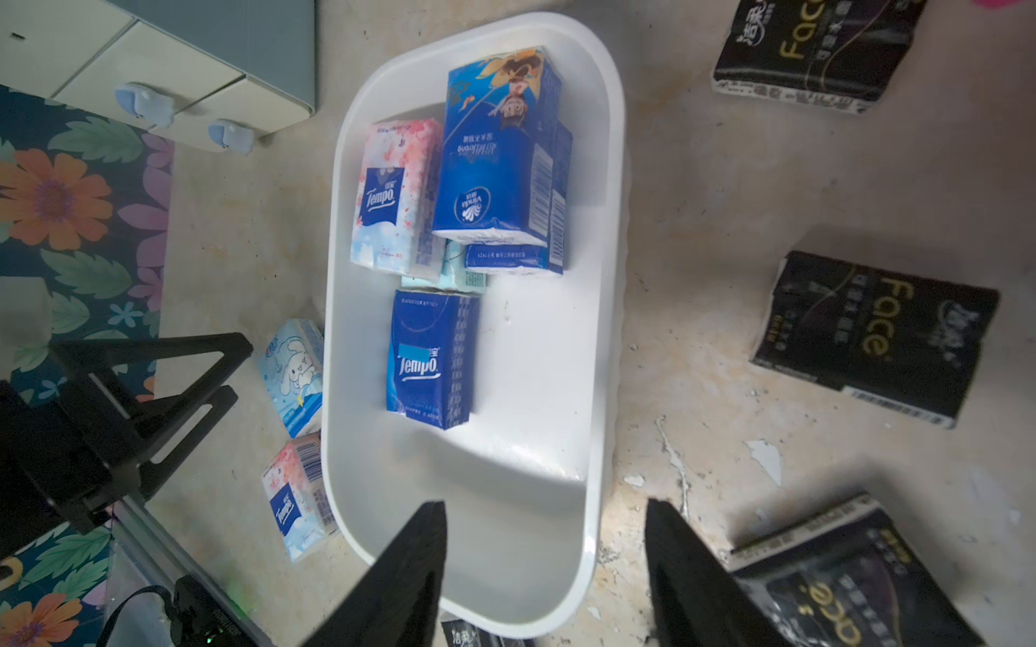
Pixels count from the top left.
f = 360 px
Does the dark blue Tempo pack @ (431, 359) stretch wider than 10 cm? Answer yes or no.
no
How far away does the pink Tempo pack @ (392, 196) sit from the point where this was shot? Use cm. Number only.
18.2
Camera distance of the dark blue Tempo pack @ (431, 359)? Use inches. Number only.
8.3
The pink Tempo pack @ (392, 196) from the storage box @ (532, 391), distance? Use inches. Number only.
4.9
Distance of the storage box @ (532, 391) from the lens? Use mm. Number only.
216
